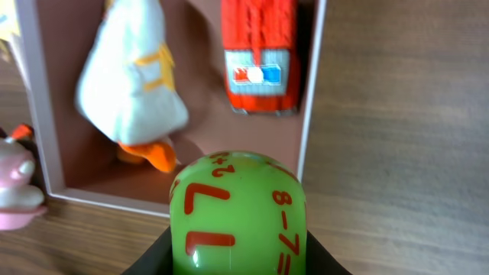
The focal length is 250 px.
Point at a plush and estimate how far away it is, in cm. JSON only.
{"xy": [127, 100], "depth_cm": 18.1}
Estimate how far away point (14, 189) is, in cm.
28.8
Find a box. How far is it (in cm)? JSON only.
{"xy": [89, 179], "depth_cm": 22.3}
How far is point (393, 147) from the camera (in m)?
0.22
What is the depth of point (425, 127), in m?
0.21
